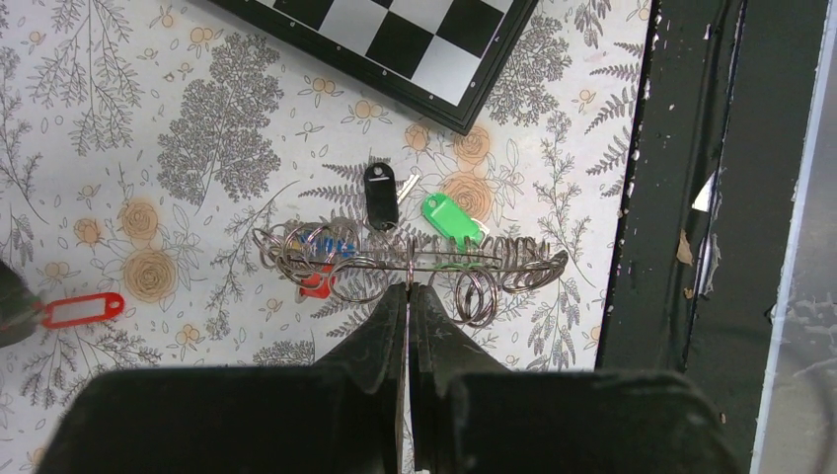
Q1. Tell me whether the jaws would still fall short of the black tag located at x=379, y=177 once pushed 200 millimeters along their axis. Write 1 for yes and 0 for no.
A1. 0

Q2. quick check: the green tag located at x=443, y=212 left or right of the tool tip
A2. right

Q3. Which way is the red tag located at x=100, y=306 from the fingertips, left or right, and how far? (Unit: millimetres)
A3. 235 left

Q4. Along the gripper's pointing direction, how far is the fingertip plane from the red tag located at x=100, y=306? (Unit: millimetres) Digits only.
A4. 80

